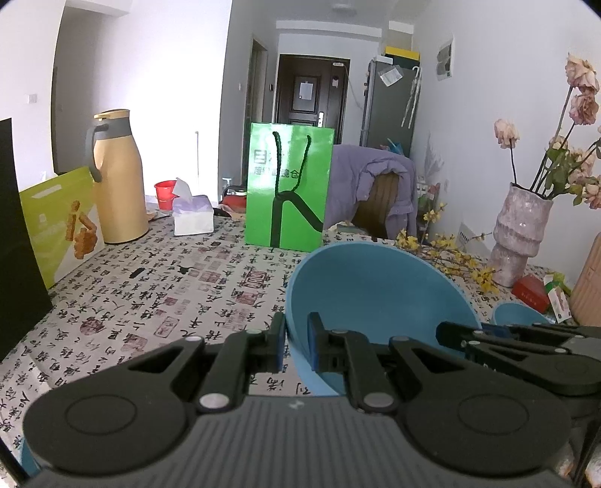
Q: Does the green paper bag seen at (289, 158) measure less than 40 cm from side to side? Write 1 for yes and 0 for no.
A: 1
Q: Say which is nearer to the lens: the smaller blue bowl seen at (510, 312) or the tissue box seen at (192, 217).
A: The smaller blue bowl is closest.
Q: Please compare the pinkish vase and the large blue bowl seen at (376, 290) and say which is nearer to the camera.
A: The large blue bowl is nearer.
